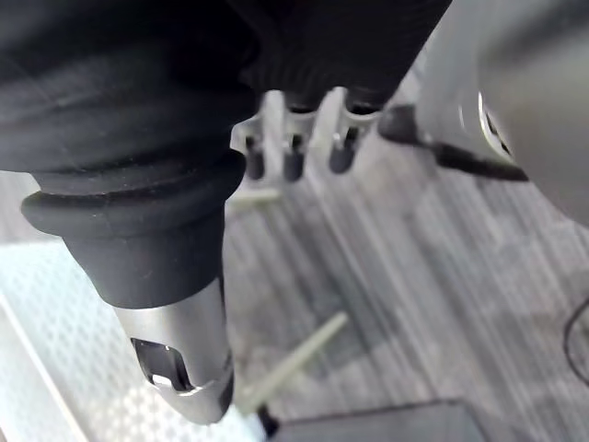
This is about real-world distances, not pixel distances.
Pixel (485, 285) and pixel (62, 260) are 69.9 centimetres apart.
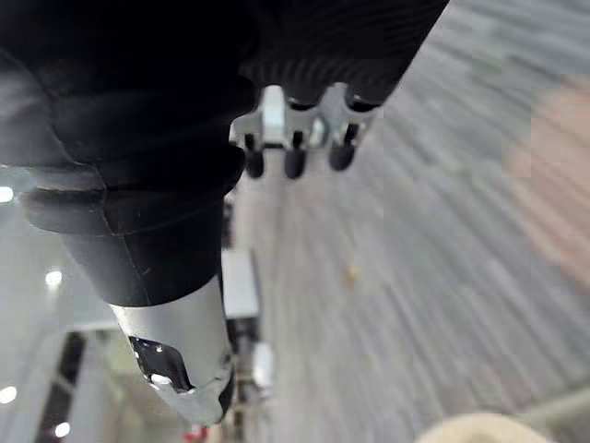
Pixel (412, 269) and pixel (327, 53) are 109.2 centimetres apart.
